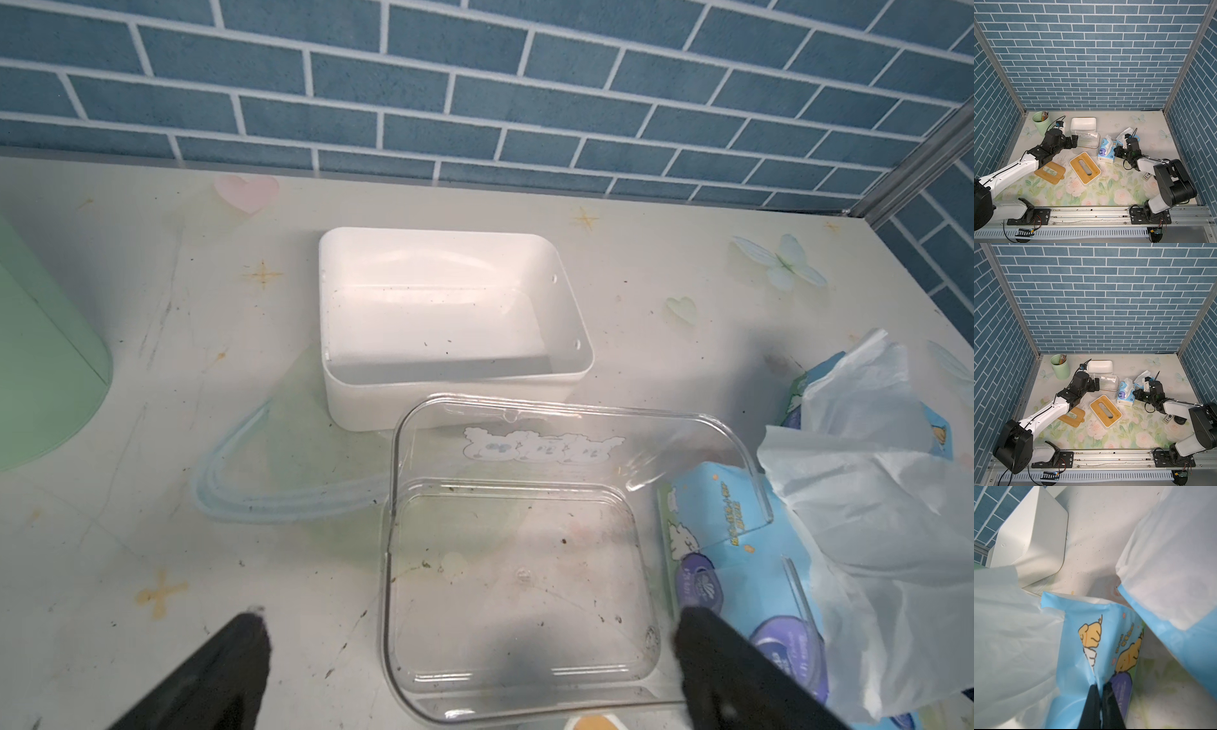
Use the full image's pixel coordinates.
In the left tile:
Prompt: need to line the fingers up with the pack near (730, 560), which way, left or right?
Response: right

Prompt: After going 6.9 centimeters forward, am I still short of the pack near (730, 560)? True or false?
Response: true

